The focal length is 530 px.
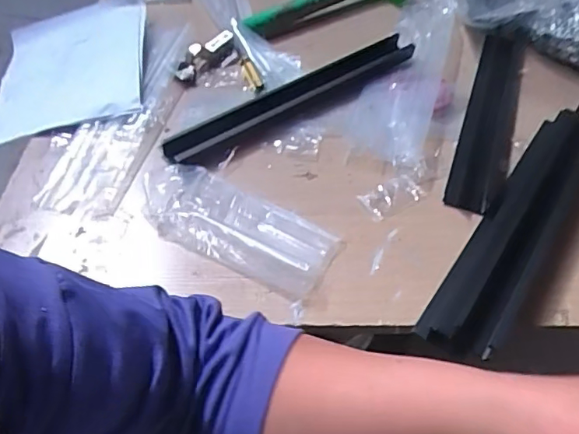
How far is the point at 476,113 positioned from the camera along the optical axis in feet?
2.283

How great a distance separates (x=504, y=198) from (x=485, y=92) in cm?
23.1

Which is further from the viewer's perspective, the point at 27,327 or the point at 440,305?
the point at 440,305

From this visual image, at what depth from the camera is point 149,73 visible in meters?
0.697

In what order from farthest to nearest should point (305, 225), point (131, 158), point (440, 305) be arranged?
point (131, 158), point (305, 225), point (440, 305)

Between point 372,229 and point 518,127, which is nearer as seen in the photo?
point 372,229

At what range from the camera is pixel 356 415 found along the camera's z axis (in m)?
0.282

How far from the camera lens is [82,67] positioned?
721 mm

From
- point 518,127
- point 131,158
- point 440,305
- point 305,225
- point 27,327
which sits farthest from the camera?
point 518,127

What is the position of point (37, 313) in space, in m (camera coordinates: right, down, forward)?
(-0.118, 0.045, 0.248)

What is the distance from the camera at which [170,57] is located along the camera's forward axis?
28.95 inches

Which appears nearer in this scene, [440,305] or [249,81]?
[440,305]

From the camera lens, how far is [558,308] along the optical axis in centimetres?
48.9

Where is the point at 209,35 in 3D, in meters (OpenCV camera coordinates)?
(-0.115, -0.262, 0.761)

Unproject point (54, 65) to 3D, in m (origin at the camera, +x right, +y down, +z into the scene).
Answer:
(-0.335, -0.216, 0.753)

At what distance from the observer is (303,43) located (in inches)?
30.93

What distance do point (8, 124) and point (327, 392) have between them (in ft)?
1.948

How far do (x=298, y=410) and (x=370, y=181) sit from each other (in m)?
0.344

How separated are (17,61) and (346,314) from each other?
0.630 m

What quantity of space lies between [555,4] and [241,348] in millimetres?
716

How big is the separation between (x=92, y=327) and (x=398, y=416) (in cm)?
16.2

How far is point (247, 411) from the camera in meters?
0.301

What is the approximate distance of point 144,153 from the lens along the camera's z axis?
61.1 cm
